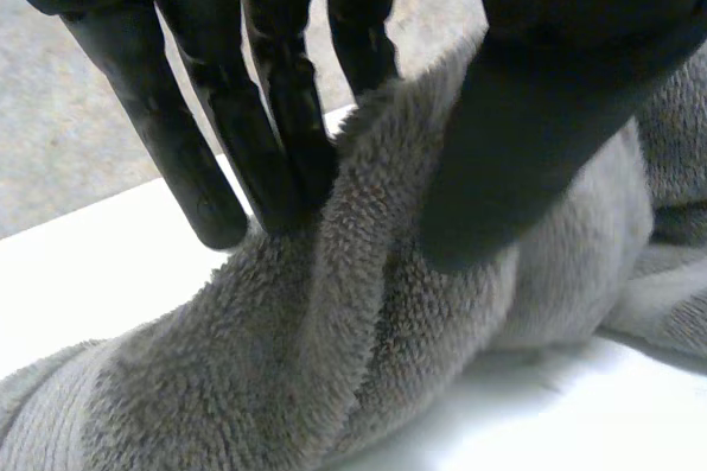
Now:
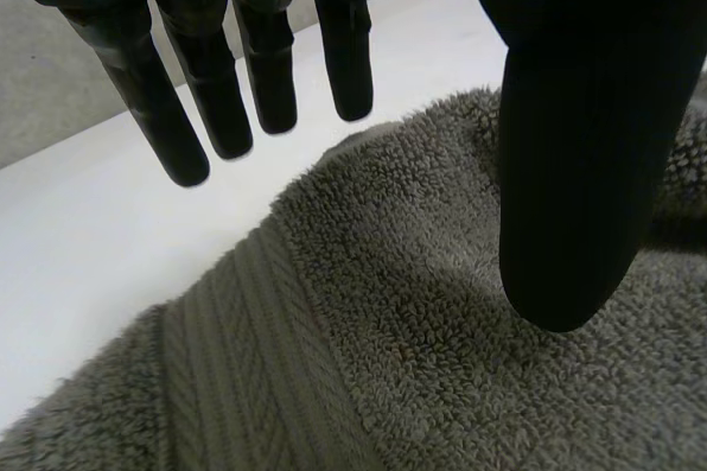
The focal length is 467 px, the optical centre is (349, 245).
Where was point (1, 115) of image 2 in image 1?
[121, 159]
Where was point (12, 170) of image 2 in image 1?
[120, 198]
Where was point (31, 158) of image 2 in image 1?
[134, 190]
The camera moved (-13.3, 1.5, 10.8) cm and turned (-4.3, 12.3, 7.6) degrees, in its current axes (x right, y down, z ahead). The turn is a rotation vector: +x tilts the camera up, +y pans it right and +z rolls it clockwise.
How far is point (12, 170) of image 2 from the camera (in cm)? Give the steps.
Match in image 1: (120, 198)
Lens distortion: small
With the camera's turn undone = (120, 198) rotated by (4.3, -12.3, -7.6) degrees = (-32, 196)
Parallax in x = -32 − 12 = -44 px
Pixels from centre = -32 − 349 = -381 px
Depth = (focal length × move right − pixels from centre × move ahead) / parallax = (467 × (-13.3) − (-381) × 10.8) / (-44) = (-6211.1 − (-4114.8)) / (-44) = -2096.3 / (-44) = 47.6 cm
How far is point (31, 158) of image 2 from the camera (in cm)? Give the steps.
Match in image 1: (134, 190)
Lens distortion: small
With the camera's turn undone = (134, 190) rotated by (4.3, -12.3, -7.6) degrees = (-15, 185)
Parallax in x = -15 − 31 = -46 px
Pixels from centre = -15 − 349 = -364 px
Depth = (focal length × move right − pixels from centre × move ahead) / parallax = (467 × (-13.3) − (-364) × 10.8) / (-46) = (-6211.1 − (-3931.2)) / (-46) = -2279.9 / (-46) = 49.6 cm
